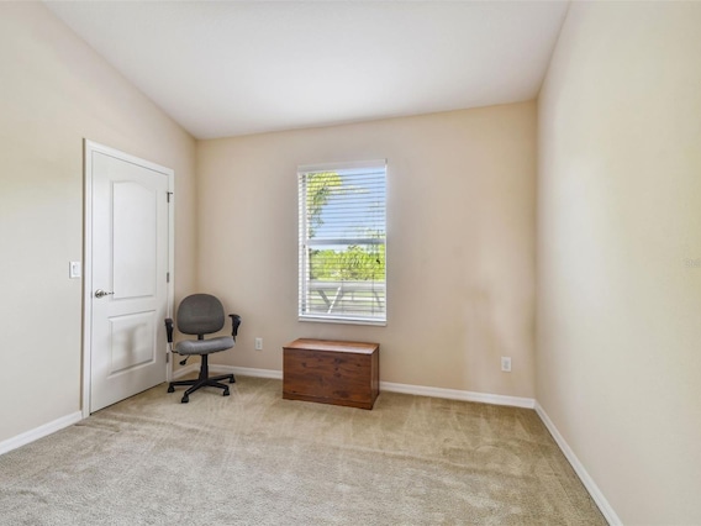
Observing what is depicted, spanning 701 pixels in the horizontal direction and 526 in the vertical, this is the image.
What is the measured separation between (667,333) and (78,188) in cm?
358

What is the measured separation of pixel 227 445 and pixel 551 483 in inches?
76.6

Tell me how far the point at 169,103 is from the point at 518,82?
308 centimetres

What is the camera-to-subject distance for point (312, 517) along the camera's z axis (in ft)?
5.67

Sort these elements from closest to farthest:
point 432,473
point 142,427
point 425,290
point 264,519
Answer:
point 264,519 → point 432,473 → point 142,427 → point 425,290

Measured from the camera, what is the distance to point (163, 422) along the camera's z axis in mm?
2703

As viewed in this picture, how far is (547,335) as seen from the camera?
283cm

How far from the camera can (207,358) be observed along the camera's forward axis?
3.66 meters

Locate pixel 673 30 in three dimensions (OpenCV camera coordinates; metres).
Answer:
(1.12, -0.81, 1.33)

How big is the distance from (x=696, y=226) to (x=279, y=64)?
2730mm

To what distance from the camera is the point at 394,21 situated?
2.43m

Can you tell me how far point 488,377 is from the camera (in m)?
3.25

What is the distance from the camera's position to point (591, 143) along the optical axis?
79.0 inches

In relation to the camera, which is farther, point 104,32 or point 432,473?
point 104,32

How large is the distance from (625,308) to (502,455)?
125 centimetres

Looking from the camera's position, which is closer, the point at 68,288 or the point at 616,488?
the point at 616,488

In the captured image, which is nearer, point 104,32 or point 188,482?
point 188,482

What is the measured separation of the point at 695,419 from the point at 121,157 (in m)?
3.84

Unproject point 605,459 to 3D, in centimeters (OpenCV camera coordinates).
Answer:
(123, 95, 183)

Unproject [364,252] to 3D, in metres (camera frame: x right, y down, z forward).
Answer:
(0.13, -0.10, 3.56)

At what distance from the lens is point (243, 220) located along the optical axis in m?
3.90

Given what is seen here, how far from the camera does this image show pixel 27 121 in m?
2.36

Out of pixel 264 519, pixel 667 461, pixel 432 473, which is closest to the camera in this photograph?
pixel 667 461
